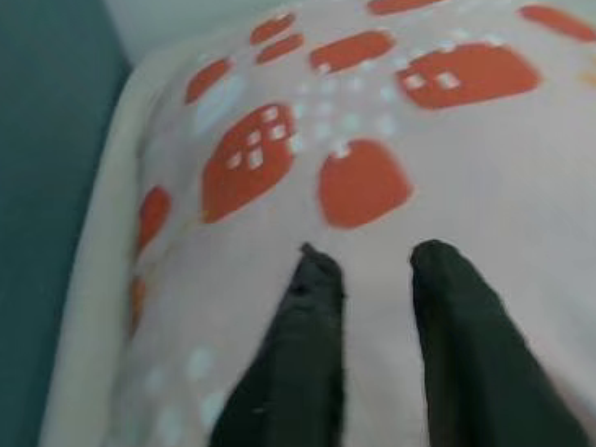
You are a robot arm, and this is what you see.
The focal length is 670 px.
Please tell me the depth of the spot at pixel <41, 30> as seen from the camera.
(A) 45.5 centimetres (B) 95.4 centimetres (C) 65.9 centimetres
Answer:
C
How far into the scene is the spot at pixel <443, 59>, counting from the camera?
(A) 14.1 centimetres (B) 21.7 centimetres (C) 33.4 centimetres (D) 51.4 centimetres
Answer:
C
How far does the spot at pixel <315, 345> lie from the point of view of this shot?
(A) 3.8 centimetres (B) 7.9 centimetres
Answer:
B
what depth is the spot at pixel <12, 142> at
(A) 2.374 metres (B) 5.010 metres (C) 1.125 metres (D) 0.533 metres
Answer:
D
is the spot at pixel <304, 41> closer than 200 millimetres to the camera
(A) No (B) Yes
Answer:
A
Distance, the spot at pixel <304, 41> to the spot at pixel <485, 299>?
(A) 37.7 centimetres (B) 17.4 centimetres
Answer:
A
